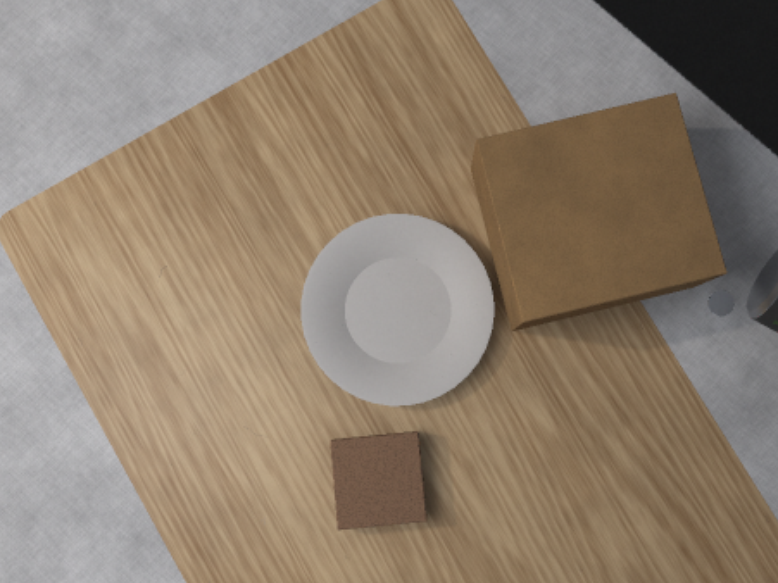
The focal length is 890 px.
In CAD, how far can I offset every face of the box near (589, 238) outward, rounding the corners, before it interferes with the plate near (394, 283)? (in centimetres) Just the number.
0.8
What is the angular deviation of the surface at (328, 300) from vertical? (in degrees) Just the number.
70
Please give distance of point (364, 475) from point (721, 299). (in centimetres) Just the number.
31.2
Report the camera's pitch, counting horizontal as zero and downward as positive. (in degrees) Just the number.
83
